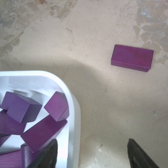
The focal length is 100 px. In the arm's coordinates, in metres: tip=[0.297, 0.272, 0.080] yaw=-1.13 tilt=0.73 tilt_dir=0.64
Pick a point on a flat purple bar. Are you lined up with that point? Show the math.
Flat purple bar: pixel (132, 58)
Going straight down, the gripper lands at: (100, 135)
Error right in the picture: about 0.052 m
Error up in the picture: about 0.109 m
Picture right, in the arm's axes = (cos(yaw), sin(yaw)) = (cos(-1.13), sin(-1.13)) = (0.427, -0.904)
Picture up, in the arm's axes = (-sin(yaw), cos(yaw)) = (0.904, 0.427)
Move = error right * picture right + error up * picture up = 0.052 * (0.427, -0.904) + 0.109 * (0.904, 0.427) = (0.121, 0.000) m
Target = tip + move = (0.297, 0.272) + (0.121, 0.000) = (0.418, 0.272) m
Distance to move = sqrt(0.121^2 + 0.000^2) = 0.121 m
Lined up (within 0.02 m)? 0.121 >= 0.02, so no
